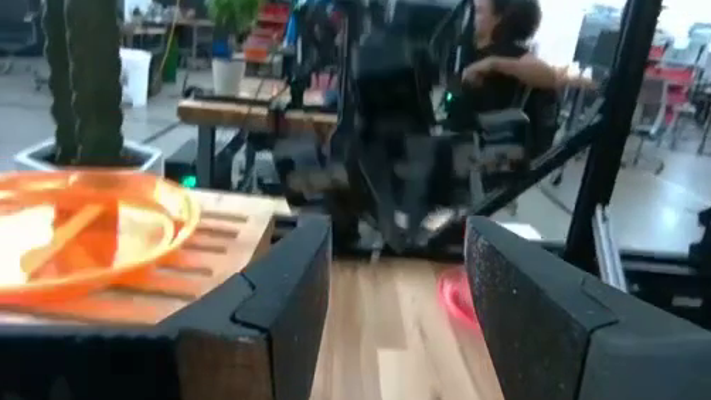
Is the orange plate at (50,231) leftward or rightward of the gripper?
Left
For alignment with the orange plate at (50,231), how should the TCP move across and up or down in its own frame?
19.3 cm to the left, then 7.7 cm down
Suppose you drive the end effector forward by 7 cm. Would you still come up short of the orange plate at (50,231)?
Yes
